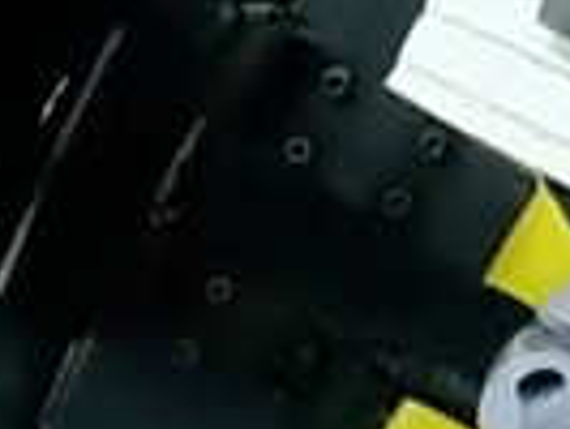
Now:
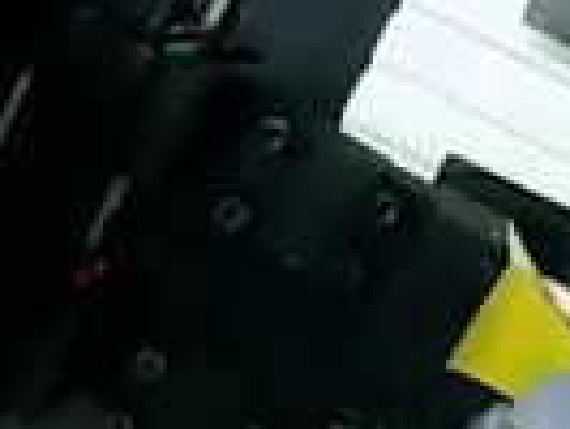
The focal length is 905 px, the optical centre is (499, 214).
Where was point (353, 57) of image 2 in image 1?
[384, 52]
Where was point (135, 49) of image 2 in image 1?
[217, 6]
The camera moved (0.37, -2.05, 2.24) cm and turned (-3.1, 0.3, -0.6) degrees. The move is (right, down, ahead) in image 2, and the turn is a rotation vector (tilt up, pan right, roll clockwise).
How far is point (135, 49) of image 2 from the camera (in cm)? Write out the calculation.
In image 1: (217, 6)
Lens distortion: too large to triangulate
Depth by eye: about 12.4 cm
